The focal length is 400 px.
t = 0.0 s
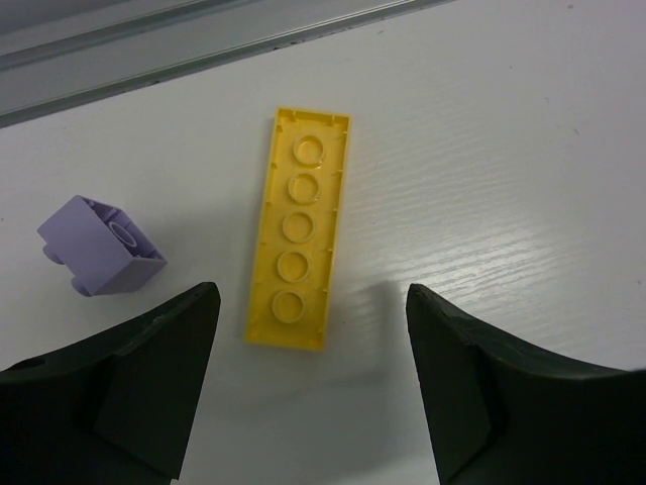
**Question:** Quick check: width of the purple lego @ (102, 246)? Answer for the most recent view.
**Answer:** 4.0cm

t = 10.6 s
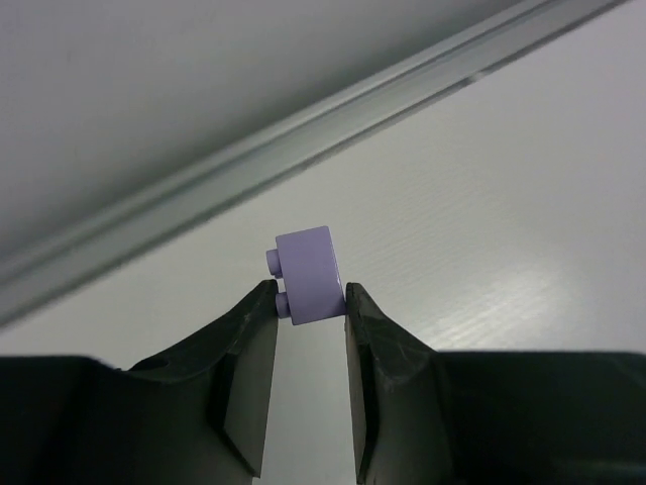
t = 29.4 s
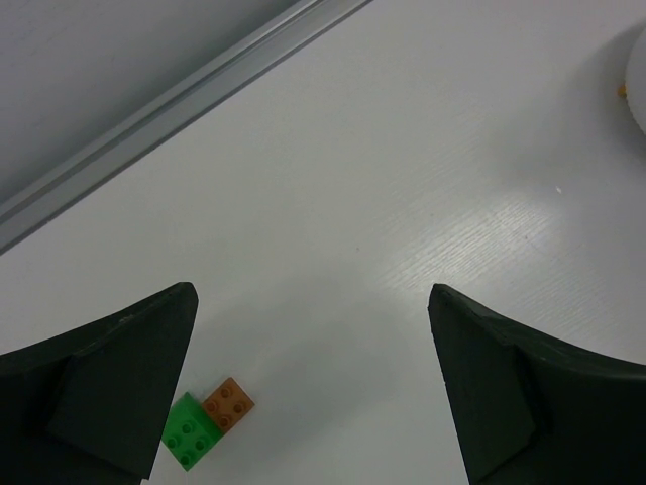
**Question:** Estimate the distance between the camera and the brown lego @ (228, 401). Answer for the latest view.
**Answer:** 32.3cm

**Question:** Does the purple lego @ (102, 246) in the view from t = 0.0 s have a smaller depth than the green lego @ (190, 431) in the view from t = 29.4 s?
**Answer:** Yes

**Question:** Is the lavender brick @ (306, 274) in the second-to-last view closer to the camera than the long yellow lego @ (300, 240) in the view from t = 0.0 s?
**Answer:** Yes

